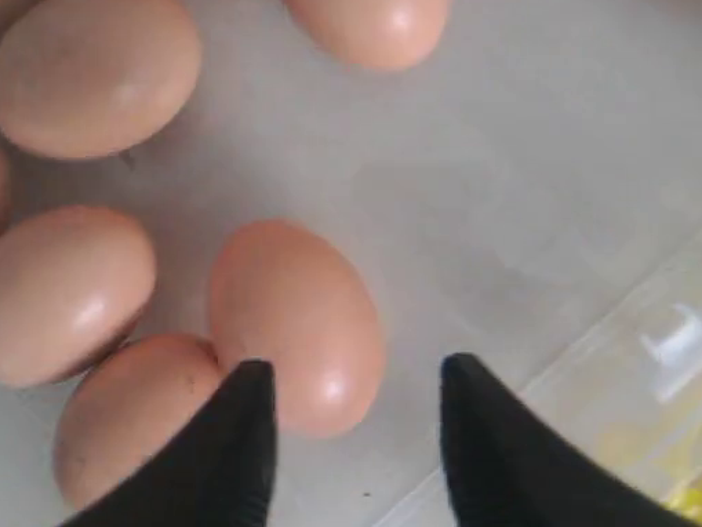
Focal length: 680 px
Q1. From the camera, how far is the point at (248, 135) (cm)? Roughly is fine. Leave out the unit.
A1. 21

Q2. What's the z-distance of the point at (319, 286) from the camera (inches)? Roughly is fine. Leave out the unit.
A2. 7

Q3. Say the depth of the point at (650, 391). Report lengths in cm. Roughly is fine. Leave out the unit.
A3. 21

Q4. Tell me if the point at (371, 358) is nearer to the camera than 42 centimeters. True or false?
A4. True

